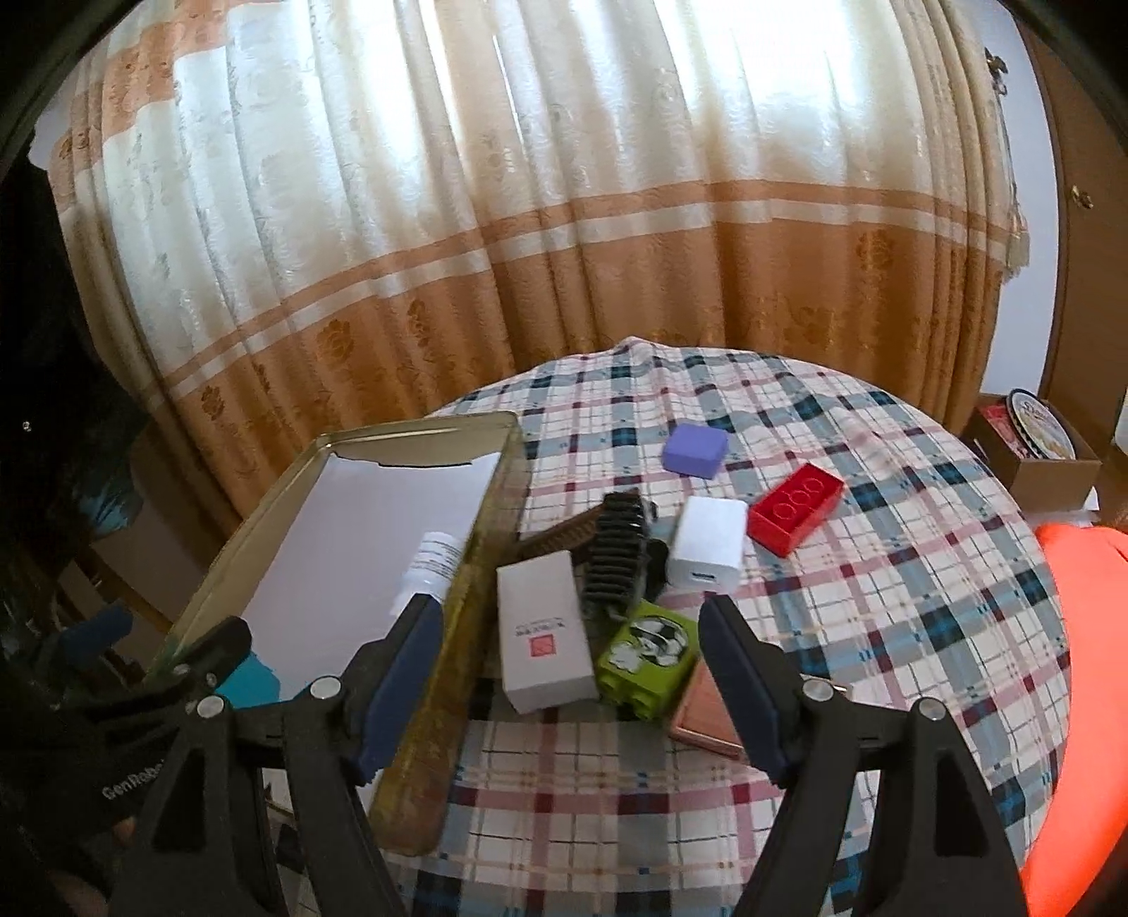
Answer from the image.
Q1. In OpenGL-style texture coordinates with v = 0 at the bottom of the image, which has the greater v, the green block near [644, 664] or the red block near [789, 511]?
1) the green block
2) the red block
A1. 2

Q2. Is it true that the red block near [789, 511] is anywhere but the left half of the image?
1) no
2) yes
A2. 2

